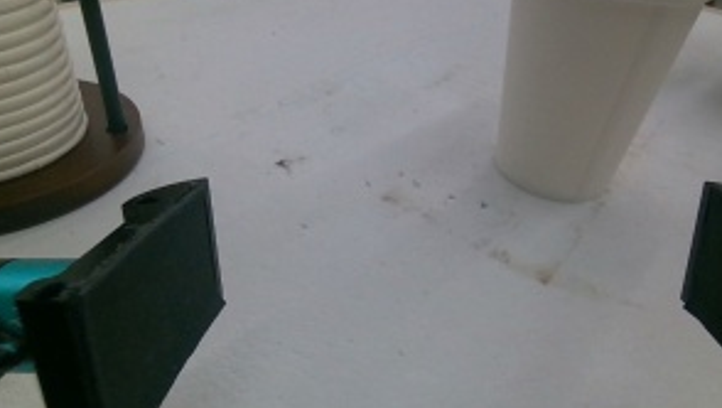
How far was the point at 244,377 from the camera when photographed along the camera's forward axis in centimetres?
15.0

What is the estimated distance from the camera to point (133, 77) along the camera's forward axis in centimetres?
29.7

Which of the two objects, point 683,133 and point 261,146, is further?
point 683,133

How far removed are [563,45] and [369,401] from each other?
5.34 inches

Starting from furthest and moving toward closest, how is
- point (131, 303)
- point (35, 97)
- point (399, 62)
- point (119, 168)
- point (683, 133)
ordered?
1. point (399, 62)
2. point (683, 133)
3. point (119, 168)
4. point (35, 97)
5. point (131, 303)

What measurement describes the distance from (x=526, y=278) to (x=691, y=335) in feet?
0.18

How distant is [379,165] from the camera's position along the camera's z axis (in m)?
0.24

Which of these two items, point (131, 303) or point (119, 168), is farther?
point (119, 168)

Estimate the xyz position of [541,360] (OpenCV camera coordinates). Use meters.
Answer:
(0.055, 0.048, 0.159)

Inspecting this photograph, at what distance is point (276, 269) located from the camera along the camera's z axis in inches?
7.27

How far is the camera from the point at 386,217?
21.1 centimetres

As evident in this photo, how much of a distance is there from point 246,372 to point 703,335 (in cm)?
14.6

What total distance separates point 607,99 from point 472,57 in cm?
17.5

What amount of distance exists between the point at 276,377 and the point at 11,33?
14.0 centimetres

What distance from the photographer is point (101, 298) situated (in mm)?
67

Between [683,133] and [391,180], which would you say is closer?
[391,180]

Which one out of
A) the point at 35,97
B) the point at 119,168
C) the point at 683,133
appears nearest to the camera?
the point at 35,97

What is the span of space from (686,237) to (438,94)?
0.495 ft

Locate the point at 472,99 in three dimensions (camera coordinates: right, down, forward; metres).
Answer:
(0.065, -0.060, 0.303)

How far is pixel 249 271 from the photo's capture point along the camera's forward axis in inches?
7.22

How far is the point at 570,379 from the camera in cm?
15.4

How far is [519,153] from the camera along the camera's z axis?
224 millimetres

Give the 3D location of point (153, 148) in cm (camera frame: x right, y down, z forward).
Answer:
(-9.1, -2.4, 24.1)
